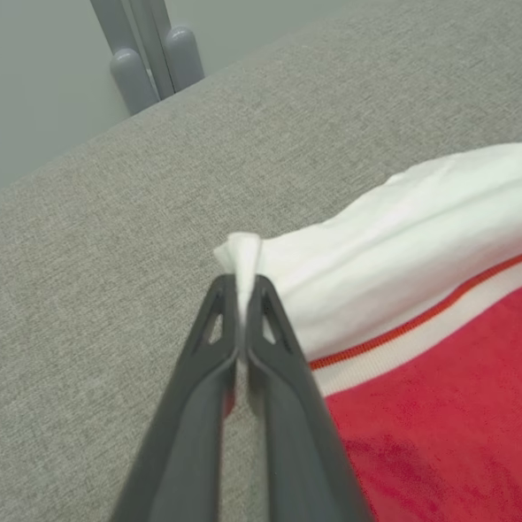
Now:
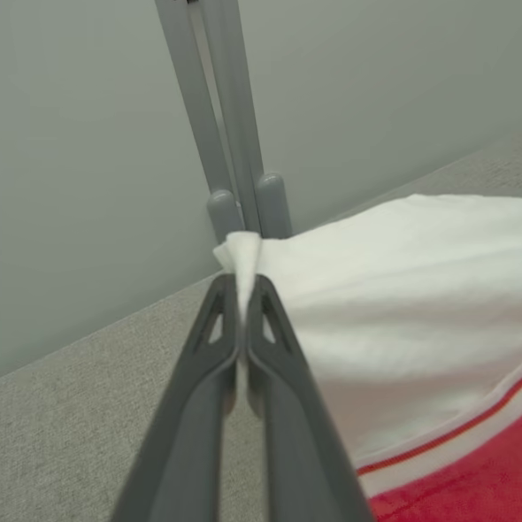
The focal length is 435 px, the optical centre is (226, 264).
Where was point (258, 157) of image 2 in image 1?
[164, 13]
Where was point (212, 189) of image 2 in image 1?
[114, 49]
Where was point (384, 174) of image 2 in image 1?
[304, 29]
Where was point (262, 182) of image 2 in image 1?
[170, 39]
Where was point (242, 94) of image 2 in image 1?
out of view
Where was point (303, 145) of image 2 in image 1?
out of view
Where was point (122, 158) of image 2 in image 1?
[0, 12]
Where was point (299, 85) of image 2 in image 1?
out of view
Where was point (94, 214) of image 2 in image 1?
out of view
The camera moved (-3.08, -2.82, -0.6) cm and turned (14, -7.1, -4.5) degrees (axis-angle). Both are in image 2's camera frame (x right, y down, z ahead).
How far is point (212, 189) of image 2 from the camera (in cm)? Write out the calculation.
Same point in image 1: (114, 49)
Lens distortion: small
With the camera's turn undone = (114, 49) rotated by (-14, 7.1, 4.5) degrees = (188, 167)
Shift in x = 188 - 212 = -24 px
Pixels from centre = 188 - 226 = -38 px
Depth = (focal length · move right - pixels from centre · move ahead) / shift = (435 · (-3.08) - (-38) · (-0.6)) / (-24) = (-1339.8 - 22.8) / (-24) = -1362.6 / (-24) = 56.8 cm
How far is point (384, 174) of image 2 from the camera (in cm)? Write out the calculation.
Same point in image 1: (304, 29)
Lens distortion: small
With the camera's turn undone = (304, 29) rotated by (-14, 7.1, 4.5) degrees = (365, 156)
Shift in x = 365 - 384 = -19 px
Pixels from centre = 365 - 226 = 139 px
Depth = (focal length · move right - pixels from centre · move ahead) / shift = (435 · (-3.08) - 139 · (-0.6)) / (-19) = (-1339.8 - (-83.4)) / (-19) = -1256.4 / (-19) = 66.1 cm
